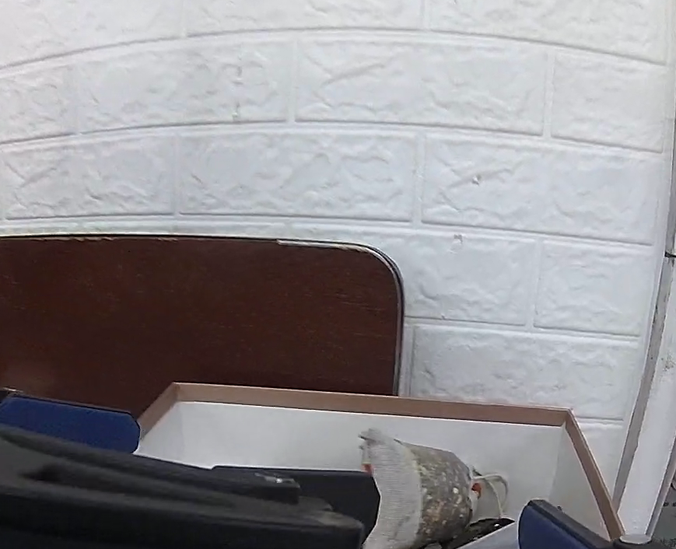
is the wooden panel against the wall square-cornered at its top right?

no, its top right corner is rounded.

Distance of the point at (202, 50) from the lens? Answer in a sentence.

That's 17 inches.

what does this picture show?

an open box with a speckled, cloth-like bundle and some dark items in it, in front of a dark brown wooden panel and a white brick-patterned wall, with black and blue gripper parts at the bottom.

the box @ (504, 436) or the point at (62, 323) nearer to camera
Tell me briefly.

Looks like the box @ (504, 436).

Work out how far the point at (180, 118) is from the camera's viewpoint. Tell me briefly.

Maybe 18 inches.

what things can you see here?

open box, speckled grey bundle, dark items, brown wooden panel, white brick-patterned wall, black and blue gripper parts

